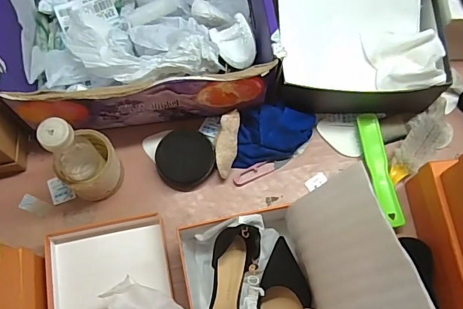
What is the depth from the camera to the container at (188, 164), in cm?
65.7
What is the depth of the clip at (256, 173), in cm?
66.7
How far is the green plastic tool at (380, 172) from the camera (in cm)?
64.9
